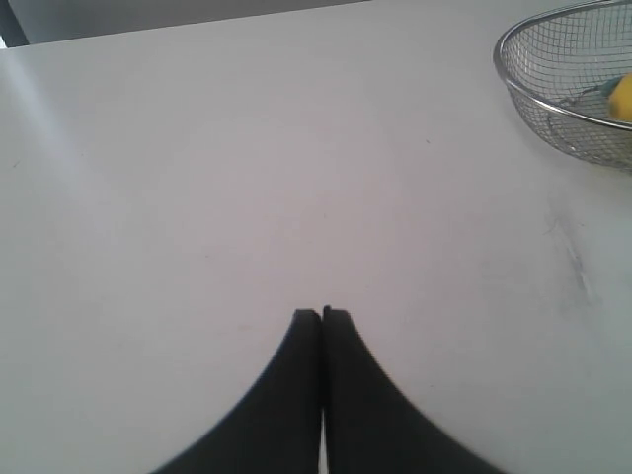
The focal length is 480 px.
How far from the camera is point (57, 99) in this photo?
525 millimetres

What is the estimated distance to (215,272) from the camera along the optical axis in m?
0.312

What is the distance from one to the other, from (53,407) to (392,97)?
368 millimetres

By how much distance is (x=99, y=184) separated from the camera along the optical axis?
1.307ft

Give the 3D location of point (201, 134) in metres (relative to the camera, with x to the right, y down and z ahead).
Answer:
(-0.103, -0.073, 0.445)

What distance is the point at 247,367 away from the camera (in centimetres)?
25.7

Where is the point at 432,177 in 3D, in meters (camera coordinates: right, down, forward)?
(0.090, -0.029, 0.370)

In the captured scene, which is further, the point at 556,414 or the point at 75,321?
the point at 75,321

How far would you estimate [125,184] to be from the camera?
0.395 metres

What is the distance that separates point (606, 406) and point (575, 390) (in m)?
0.014

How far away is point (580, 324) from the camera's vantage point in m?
0.262

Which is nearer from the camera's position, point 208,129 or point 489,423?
point 489,423

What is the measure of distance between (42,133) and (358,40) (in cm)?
35.3

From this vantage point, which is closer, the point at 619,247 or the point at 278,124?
the point at 619,247

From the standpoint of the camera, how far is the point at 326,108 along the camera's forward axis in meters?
0.464

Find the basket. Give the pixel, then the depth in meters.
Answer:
(513, 83), 0.337 meters

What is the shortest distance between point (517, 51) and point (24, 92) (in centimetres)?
50.9

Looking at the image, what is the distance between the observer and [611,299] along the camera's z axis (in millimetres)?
272
